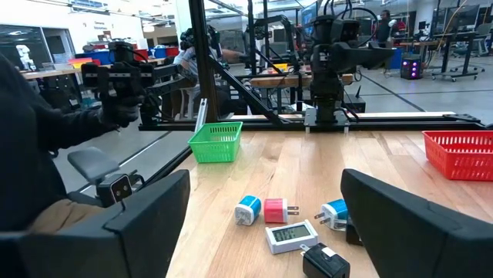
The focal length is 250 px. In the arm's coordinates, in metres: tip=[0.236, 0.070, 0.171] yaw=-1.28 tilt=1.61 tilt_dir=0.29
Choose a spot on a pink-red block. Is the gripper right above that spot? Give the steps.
Pink-red block: at (275, 208)
Where the gripper would land: below the picture
Offset right in the picture ≈ 0.019 m
Offset up in the picture ≈ 0.219 m
Picture right, in the arm's axes = (cos(yaw), sin(yaw)) = (cos(-1.28), sin(-1.28)) = (0.287, -0.958)
Picture up, in the arm's axes = (-sin(yaw), cos(yaw)) = (0.958, 0.287)
Move = offset right · picture right + offset up · picture up = 0.019 · (0.287, -0.958) + 0.219 · (0.958, 0.287) = (0.215, 0.045) m
Target = tip + move = (0.236, 0.070) + (0.215, 0.045) = (0.451, 0.115) m
Length of the move = √(0.215² + 0.045²) = 0.220 m
Lined up (within 0.02 m)? 0.220 ≥ 0.02, so no
